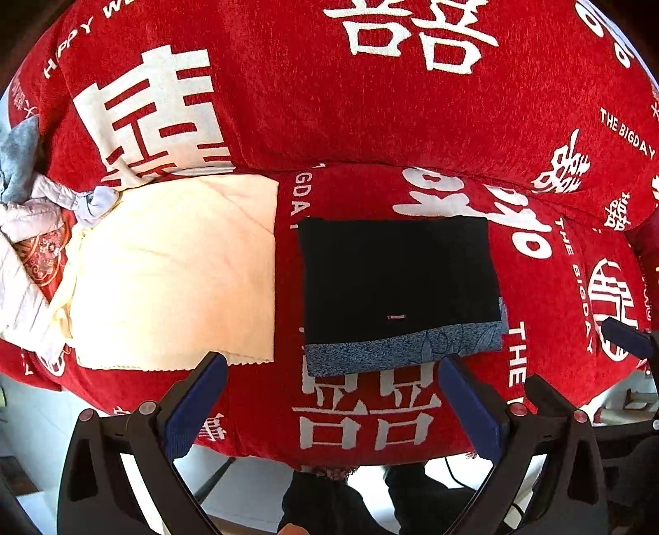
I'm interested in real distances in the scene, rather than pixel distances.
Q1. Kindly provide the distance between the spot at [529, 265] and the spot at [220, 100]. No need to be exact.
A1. Approximately 63 cm.

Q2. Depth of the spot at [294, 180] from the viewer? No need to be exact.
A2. Its depth is about 46 cm.

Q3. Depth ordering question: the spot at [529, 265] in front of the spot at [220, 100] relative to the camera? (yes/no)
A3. No.

